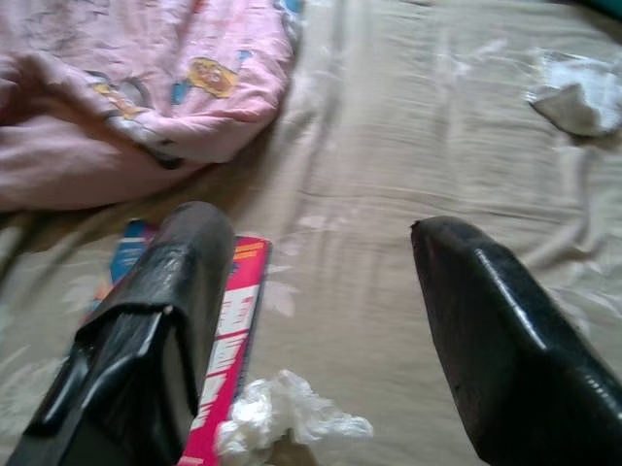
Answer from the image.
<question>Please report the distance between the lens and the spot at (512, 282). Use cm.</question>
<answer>Depth: 6.4cm.</answer>
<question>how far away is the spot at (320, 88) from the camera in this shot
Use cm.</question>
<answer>I'd estimate 53.4cm.</answer>
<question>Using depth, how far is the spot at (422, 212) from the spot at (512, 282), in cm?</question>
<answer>They're about 38.6cm apart.</answer>
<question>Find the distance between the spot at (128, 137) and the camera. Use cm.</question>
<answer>The camera is 38.4cm from the spot at (128, 137).</answer>
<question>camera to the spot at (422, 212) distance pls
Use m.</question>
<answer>0.438m from the camera.</answer>
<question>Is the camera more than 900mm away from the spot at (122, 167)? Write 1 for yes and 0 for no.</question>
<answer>0</answer>
